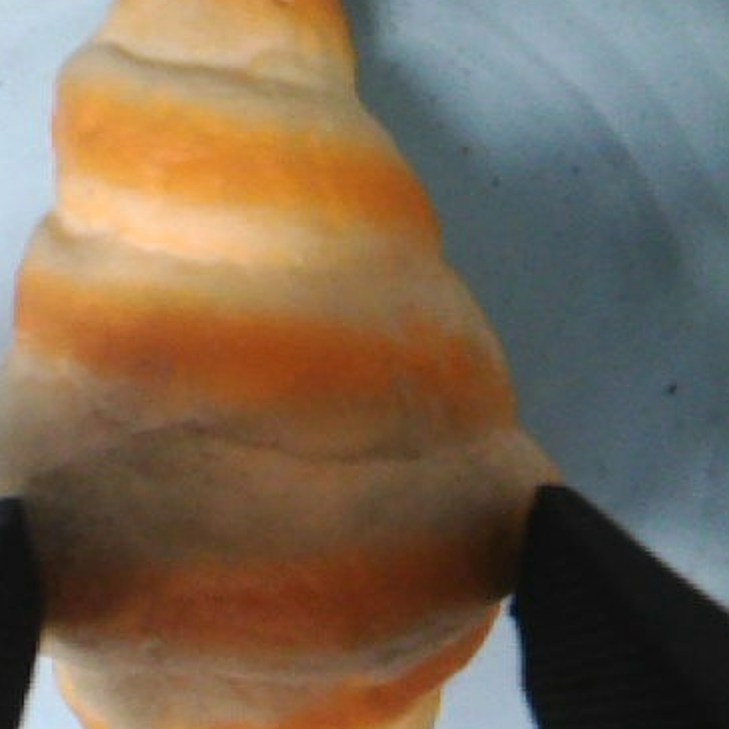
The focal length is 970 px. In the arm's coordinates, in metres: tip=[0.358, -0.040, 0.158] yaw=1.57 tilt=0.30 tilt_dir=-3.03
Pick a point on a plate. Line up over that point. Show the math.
Plate: pixel (630, 154)
Spot straight below the gripper: (291, 566)
Offset right in the picture ≈ 0.055 m
Offset up in the picture ≈ 0.052 m
Picture right, in the arm's axes = (cos(yaw), sin(yaw)) = (cos(1.57), sin(1.57)) = (0.001, 1.000)
Picture up, in the arm's axes = (-sin(yaw), cos(yaw)) = (-1.000, 0.001)
Move = offset right × picture right + offset up × picture up = 0.055 × (0.001, 1.000) + 0.052 × (-1.000, 0.001) = (-0.052, 0.055) m
New position = tip + move = (0.358, -0.040) + (-0.052, 0.055) = (0.306, 0.015) m
Distance to move = √((-0.052)² + 0.055²) = 0.076 m
Lined up before the move (within 0.02 m)? 0.076 ≥ 0.02, so no
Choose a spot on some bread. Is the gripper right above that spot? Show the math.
Bread: pixel (249, 421)
Spot straight below the gripper: (291, 566)
Offset right in the picture ≈ -0.004 m
Offset up in the picture ≈ 0.018 m
Picture right, in the arm's axes = (cos(yaw), sin(yaw)) = (cos(1.57), sin(1.57)) = (0.001, 1.000)
Picture up, in the arm's axes = (-sin(yaw), cos(yaw)) = (-1.000, 0.001)
Move = offset right × picture right + offset up × picture up = -0.004 × (0.001, 1.000) + 0.018 × (-1.000, 0.001) = (-0.018, -0.004) m
New position = tip + move = (0.358, -0.040) + (-0.018, -0.004) = (0.340, -0.044) m
Distance to move = √((-0.018)² + (-0.004)²) = 0.018 m
Lined up (within 0.02 m)? 0.018 < 0.02, so yes
